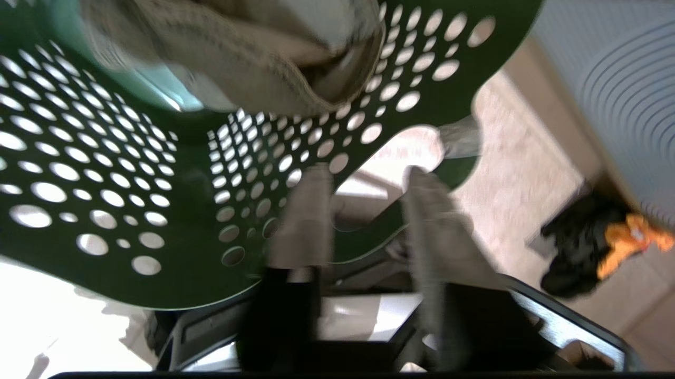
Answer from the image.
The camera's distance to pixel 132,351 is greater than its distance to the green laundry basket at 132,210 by 12.3 in.
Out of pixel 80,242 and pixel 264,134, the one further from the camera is pixel 264,134.
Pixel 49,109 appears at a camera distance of 11.9 in.
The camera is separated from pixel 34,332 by 21.3 in.
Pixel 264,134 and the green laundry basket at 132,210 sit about 6.4 in from each other.
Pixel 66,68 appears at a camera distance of 14.0 in.
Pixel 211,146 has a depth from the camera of 18.3 in.
